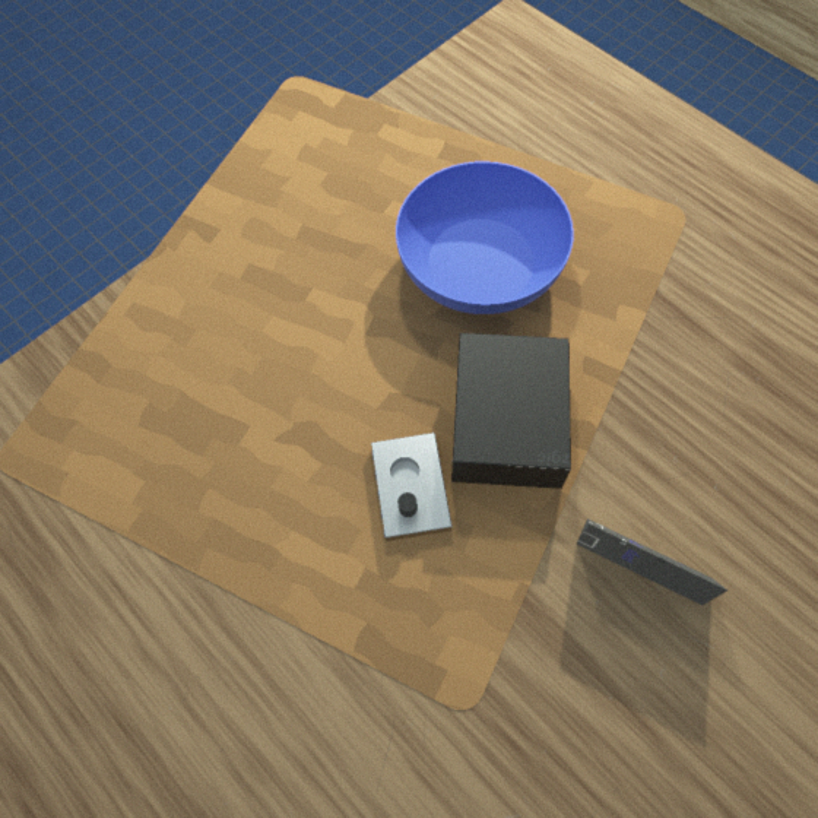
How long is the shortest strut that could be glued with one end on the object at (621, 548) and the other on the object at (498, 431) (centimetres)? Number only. 2.5
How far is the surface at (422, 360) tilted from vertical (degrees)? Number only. 90
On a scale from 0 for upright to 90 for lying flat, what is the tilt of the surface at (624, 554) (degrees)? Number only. 0
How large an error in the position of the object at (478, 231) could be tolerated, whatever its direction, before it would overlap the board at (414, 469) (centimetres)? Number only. 9.0
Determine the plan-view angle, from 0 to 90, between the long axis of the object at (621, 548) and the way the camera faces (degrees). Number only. 58
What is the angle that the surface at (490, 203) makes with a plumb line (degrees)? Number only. 46
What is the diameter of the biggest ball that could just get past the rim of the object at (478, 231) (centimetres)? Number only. 12.5
